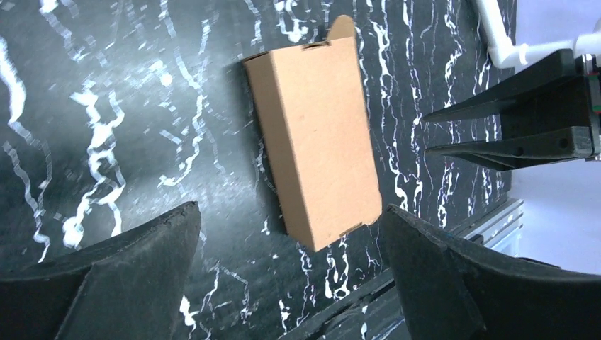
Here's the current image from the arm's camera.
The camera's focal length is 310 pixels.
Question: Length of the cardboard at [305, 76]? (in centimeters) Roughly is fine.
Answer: 18 cm.

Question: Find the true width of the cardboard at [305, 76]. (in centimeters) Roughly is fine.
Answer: 10 cm.

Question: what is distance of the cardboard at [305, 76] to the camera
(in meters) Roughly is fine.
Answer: 0.25 m.

